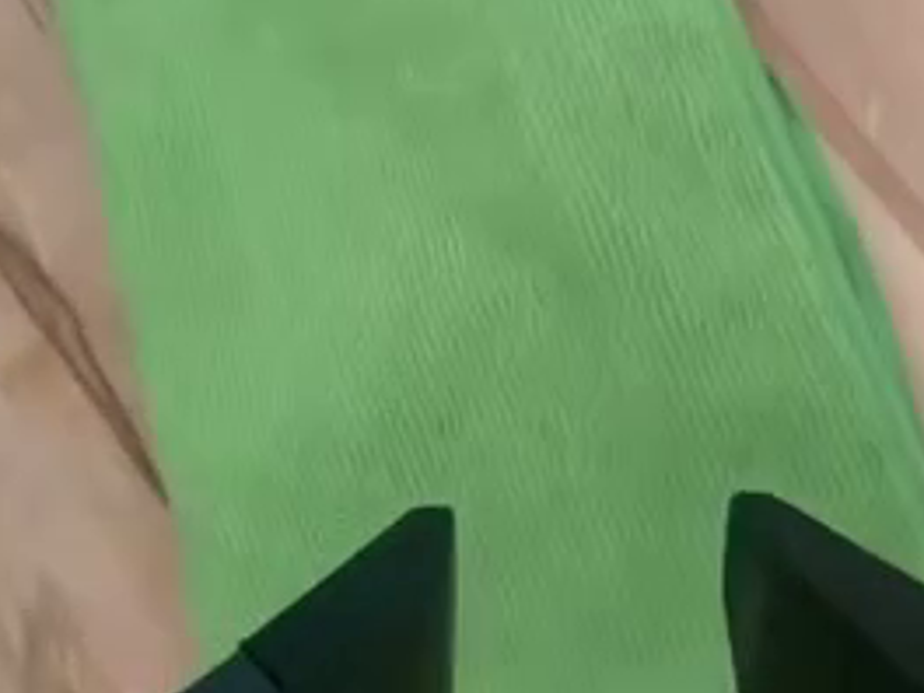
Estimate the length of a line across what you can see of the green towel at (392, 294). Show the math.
True span ≈ 14.4 cm
Edge pixels: (150, 384), (810, 140)
Span in pixels = √((810 - 150)² + (384 - 140)²) = 704 px
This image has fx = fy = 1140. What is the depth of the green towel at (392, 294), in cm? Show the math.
Distance = focal length · true span / span in pixels = 1140 · 14.4 / 704 = 23.3 cm
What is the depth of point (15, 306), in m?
0.255
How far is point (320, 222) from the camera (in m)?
0.235
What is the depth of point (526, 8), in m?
0.234
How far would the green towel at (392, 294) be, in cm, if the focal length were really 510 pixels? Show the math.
Distance = focal length · true span / span in pixels = 510 · 14.4 / 704 = 10.4 cm
